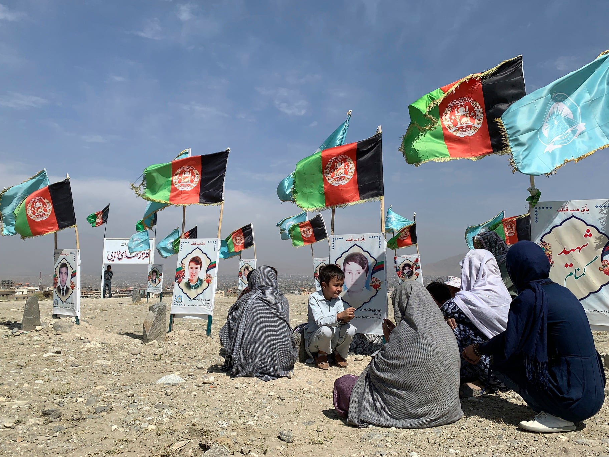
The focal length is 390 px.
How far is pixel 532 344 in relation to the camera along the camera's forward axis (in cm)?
274

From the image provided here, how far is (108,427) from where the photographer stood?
10.5 feet

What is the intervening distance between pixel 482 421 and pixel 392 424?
2.44 ft

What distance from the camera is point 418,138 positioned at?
19.8 ft

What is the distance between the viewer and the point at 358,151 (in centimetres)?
649

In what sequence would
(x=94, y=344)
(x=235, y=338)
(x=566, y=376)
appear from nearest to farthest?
(x=566, y=376)
(x=235, y=338)
(x=94, y=344)

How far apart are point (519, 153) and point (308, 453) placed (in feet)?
14.1

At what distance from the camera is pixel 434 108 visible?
5.97 m

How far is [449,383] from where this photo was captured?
291cm

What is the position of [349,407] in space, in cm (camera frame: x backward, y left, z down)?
(-311, -35, 141)

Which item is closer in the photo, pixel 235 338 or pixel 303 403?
pixel 303 403

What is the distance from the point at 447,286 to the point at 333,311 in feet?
5.07

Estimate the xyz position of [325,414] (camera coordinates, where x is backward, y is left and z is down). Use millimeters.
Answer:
(-3451, -183, 1626)

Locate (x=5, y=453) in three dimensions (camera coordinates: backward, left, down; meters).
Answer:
(-2.73, 2.08, 1.56)

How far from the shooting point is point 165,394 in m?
4.14

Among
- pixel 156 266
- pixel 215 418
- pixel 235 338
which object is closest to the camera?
pixel 215 418

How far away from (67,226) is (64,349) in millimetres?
3449

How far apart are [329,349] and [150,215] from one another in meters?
12.0

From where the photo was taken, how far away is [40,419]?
334cm

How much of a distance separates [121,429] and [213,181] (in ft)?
17.5

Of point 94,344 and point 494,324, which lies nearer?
point 494,324

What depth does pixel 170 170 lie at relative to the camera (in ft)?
26.3

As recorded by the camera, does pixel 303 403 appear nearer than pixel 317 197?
Yes
